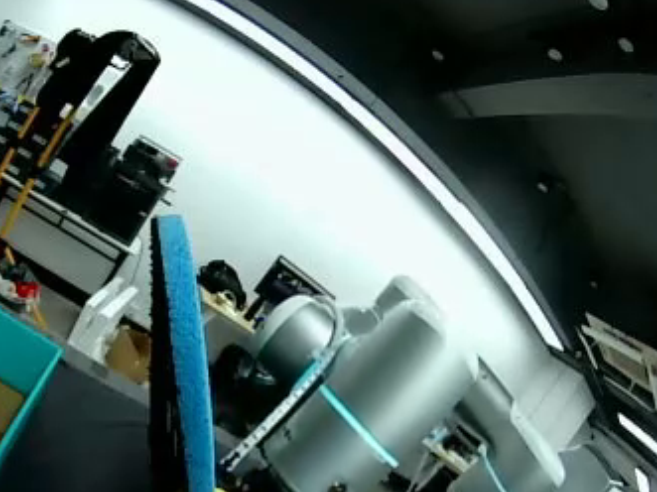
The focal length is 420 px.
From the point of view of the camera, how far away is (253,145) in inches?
125.31

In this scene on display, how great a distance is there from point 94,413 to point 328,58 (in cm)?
281.9

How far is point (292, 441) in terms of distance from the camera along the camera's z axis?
0.308m

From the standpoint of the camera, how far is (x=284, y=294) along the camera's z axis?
3314 mm

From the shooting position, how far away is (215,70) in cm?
301.3

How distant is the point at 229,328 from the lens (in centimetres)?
317.6

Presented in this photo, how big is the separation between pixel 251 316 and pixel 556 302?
3.305m

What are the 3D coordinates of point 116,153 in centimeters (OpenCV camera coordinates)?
(-132.5, -65.5, 244.7)

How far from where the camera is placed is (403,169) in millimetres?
3693

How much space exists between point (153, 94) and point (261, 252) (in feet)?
4.950

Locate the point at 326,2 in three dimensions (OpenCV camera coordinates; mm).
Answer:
(122, -1848, 2826)

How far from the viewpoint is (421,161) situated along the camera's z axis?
318.7 centimetres

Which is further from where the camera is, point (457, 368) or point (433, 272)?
point (433, 272)

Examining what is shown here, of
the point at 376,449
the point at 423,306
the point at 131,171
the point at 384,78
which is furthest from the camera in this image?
the point at 384,78

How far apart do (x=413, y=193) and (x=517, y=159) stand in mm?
1057

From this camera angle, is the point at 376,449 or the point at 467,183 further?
the point at 467,183

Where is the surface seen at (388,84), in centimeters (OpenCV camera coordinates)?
(52.1, -125.1, 308.8)

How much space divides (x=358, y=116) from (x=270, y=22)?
0.933 metres

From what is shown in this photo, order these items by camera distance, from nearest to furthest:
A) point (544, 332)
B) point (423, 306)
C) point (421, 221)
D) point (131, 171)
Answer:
point (423, 306)
point (131, 171)
point (421, 221)
point (544, 332)

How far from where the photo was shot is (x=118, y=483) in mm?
602

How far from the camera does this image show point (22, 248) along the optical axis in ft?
8.645

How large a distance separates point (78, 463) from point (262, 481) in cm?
50.6

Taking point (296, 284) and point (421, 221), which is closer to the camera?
point (296, 284)
